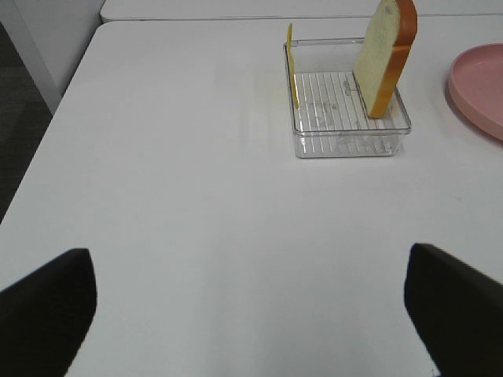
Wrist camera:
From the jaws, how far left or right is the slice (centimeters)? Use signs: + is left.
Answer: -16.8
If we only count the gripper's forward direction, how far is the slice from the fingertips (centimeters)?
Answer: 37.2
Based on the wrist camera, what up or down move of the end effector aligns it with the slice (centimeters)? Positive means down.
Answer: -6.5
